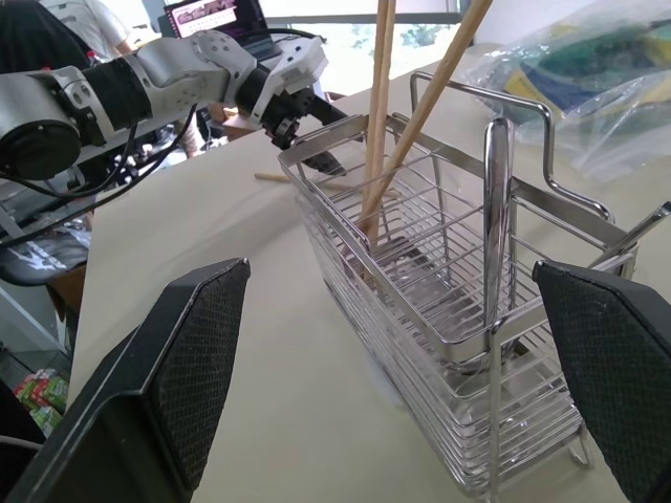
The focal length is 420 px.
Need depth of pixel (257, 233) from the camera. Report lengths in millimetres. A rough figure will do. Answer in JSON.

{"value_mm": 484}

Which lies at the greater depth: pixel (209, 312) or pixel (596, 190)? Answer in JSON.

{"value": "pixel (596, 190)"}

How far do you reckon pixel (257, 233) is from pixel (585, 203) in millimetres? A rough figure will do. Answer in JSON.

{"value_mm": 372}

